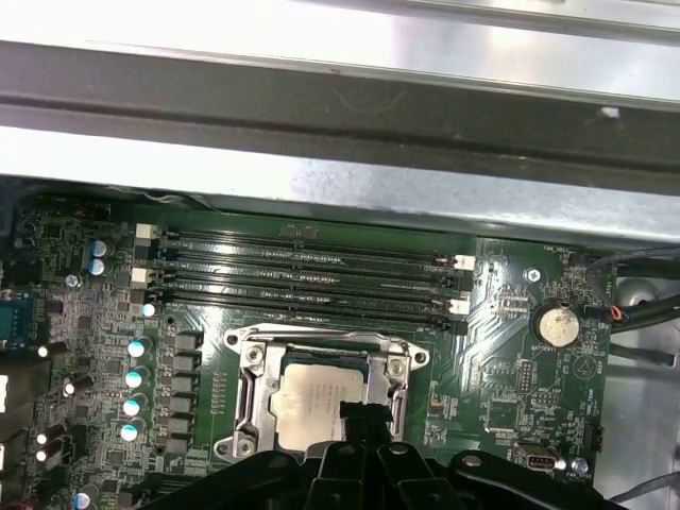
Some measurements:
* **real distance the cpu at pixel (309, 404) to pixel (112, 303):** 113 mm
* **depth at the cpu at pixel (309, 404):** 207 mm
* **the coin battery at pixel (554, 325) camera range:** 210 mm
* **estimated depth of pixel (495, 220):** 63 mm
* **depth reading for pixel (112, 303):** 213 mm
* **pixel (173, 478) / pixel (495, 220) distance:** 221 mm
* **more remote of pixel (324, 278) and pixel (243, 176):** Pixel (324, 278)
